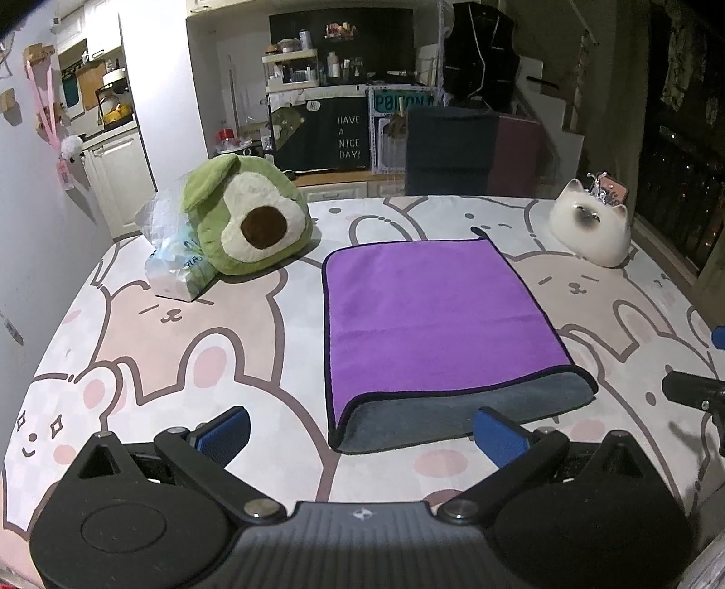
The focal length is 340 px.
1. How far is the bunny-print table cover at (181, 362) from where the picture was taken (millimetres)?
Depth: 377 mm.
2. Tell me the distance between the bunny-print table cover at (181, 362) and the avocado plush at (247, 222). Measure in millimetres.
Roughly 212 mm.
3. Could you work out the distance between the towel at (434, 312) and the cat figurine at (592, 231) (millimetres)?
They're about 351 mm apart.
4. What is the distance between the camera and the plastic bag at (177, 258) (millimetres)?
About 416 mm from the camera.
5. Identify the one closer to the camera: the point at (174, 145) or the cat figurine at (592, 231).
It looks like the cat figurine at (592, 231) is nearer.
6. What distance is the avocado plush at (247, 222) from the camera at (millimetres)?
Somewhere near 442 mm.
7. Work out how far the point at (547, 233) is from the camera's viewpoint. Measure in millimetres.
Roughly 572 mm from the viewpoint.
